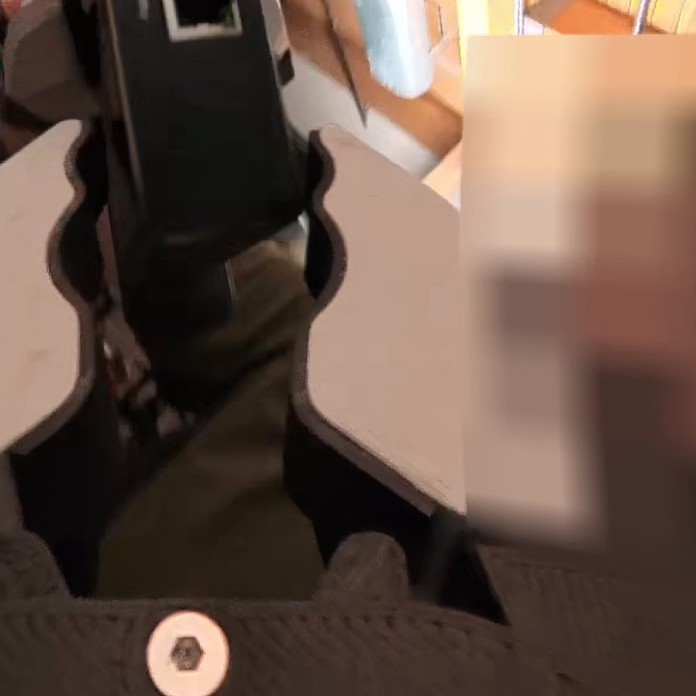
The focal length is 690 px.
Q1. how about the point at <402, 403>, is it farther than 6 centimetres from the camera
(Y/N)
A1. Y

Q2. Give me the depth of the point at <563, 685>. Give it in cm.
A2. 6.0 centimetres.

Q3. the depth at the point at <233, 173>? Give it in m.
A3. Approximately 0.109 metres.

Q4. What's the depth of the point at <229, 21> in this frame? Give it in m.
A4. 0.107 metres or so.

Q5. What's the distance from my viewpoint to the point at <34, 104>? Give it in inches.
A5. It's 6.6 inches away.

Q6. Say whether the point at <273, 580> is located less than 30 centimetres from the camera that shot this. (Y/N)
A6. N

